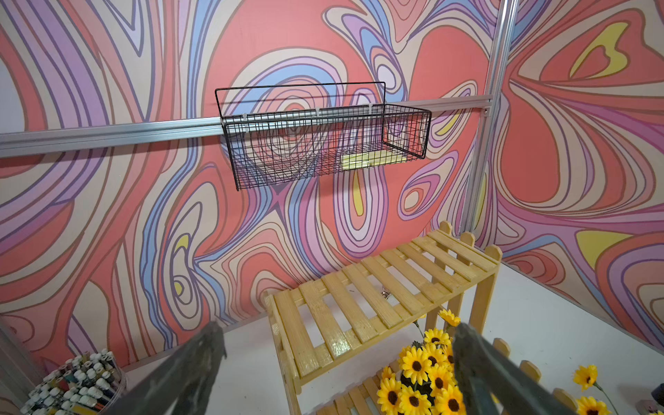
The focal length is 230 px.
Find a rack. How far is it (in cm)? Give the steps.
Location: (291, 144)
Edges: (226, 139), (420, 109)
Span in the image = sqrt((420 - 226)^2 + (139 - 109)^2) = 196 px
True span ≈ 50.0 cm
Distance = focal length * true span / span in the image = 230 * 50.0 / 196 = 58.7 cm
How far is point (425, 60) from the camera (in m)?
0.623
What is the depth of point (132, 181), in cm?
43.5
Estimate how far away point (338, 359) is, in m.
0.205
